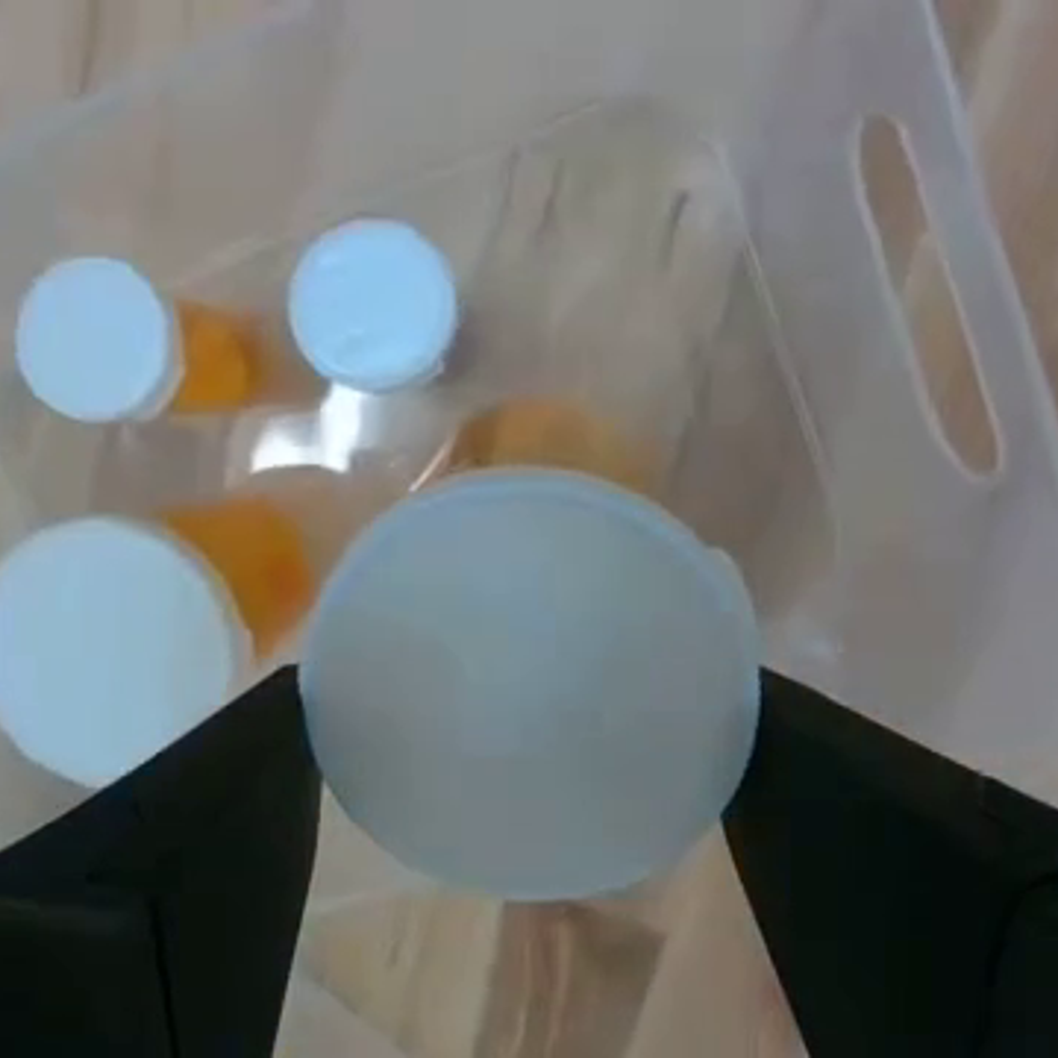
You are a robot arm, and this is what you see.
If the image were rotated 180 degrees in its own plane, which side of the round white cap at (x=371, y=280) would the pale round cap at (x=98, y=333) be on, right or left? right
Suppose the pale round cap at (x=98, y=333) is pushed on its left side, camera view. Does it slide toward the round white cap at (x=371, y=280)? yes
